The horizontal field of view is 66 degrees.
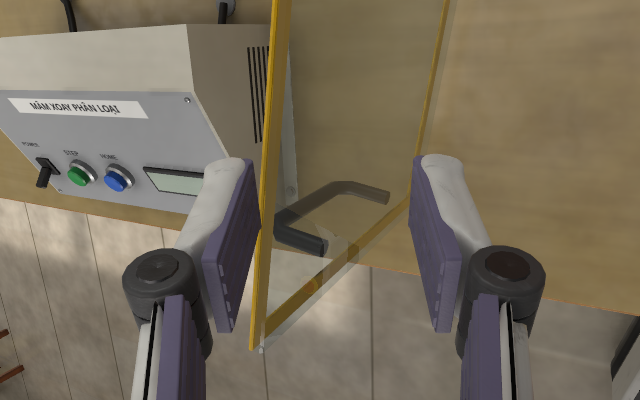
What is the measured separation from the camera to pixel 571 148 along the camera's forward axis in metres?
0.348

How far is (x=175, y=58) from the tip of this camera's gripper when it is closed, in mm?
262

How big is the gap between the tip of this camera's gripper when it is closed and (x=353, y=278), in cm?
130.9

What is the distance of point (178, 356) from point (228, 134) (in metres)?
0.319

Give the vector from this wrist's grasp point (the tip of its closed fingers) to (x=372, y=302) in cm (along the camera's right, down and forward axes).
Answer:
(14.6, 28.7, 128.0)

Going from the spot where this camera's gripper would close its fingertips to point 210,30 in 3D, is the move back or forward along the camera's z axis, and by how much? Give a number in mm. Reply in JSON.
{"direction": "forward", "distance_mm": 224}

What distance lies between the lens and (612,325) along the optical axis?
1.122 m

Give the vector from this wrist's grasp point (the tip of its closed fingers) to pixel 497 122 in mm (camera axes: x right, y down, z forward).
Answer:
(127, -62, 230)

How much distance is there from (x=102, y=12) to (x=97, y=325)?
191.6cm

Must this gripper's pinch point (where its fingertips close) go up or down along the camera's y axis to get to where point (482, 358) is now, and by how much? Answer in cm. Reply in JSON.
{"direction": "down", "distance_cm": 2.1}

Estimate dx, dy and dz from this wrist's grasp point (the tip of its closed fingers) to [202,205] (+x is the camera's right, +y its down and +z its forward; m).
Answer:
(-0.033, -0.004, -0.013)

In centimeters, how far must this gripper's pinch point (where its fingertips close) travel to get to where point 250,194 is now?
2.4

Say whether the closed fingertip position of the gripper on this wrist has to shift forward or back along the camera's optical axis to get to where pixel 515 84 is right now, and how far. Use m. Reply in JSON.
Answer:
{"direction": "forward", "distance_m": 0.217}

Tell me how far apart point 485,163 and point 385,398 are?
1.283 metres

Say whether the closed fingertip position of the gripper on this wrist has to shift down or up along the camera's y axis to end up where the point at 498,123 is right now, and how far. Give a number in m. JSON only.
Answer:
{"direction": "up", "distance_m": 0.062}

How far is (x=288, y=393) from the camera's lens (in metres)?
1.692

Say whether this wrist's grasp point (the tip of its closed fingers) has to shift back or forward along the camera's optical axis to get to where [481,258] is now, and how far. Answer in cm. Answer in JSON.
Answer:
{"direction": "back", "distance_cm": 3.5}

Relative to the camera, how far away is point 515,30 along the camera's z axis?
34.3 cm

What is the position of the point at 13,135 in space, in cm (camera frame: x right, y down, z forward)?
(-32.4, -6.8, 52.4)

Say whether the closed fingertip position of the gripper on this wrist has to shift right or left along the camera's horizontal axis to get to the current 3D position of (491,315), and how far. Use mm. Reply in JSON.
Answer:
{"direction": "right", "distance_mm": 28}
